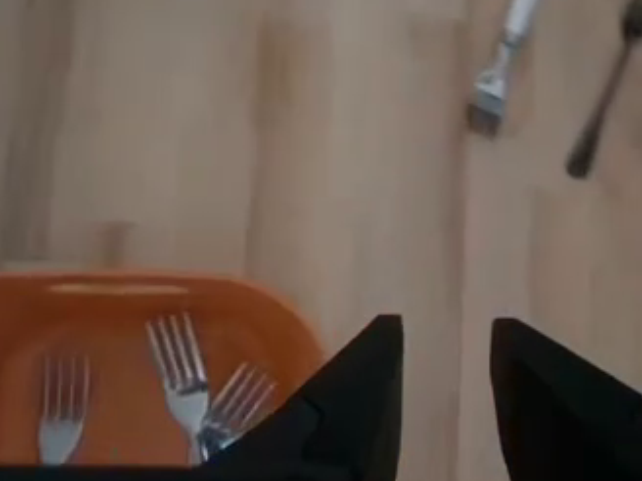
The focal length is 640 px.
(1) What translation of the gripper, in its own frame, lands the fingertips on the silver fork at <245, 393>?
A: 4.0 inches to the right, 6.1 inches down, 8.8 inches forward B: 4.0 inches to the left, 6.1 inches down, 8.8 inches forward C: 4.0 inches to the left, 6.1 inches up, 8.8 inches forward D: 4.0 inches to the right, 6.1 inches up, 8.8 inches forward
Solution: B: 4.0 inches to the left, 6.1 inches down, 8.8 inches forward
